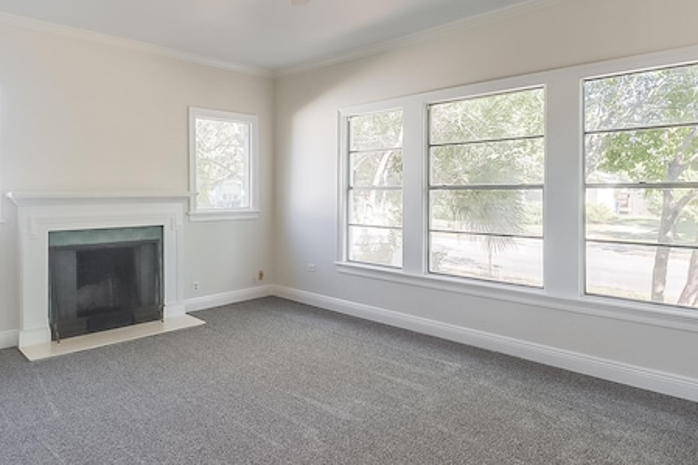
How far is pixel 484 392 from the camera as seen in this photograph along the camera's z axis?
3392 mm

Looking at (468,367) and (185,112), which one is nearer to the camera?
(468,367)

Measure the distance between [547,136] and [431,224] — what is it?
4.35 ft

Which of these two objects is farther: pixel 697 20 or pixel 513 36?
pixel 513 36

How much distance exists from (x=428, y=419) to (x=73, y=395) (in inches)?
92.9

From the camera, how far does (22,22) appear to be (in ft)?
12.6

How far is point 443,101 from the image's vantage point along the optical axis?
4.47 metres

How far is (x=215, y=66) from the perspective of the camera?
210 inches

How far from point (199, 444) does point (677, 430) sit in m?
2.76

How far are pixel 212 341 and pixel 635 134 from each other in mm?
3822

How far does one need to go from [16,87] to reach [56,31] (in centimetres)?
65

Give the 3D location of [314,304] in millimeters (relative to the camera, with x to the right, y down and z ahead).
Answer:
(-435, 862, 5697)

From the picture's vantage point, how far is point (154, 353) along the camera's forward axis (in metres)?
3.94

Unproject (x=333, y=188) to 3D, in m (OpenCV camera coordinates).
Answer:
(-0.20, -0.51, 5.43)

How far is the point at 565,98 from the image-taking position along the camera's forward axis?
376 centimetres

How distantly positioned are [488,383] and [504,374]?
10.0 inches

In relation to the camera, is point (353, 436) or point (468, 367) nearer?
point (353, 436)

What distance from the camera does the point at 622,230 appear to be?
363 centimetres

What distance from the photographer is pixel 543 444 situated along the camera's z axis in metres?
2.74

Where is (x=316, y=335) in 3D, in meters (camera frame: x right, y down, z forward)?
(-0.33, 0.99, 4.58)

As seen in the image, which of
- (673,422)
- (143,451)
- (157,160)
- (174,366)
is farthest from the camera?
(157,160)

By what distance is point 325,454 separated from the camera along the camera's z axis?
252 cm

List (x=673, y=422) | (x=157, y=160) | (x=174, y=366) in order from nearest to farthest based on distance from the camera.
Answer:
(x=673, y=422) → (x=174, y=366) → (x=157, y=160)
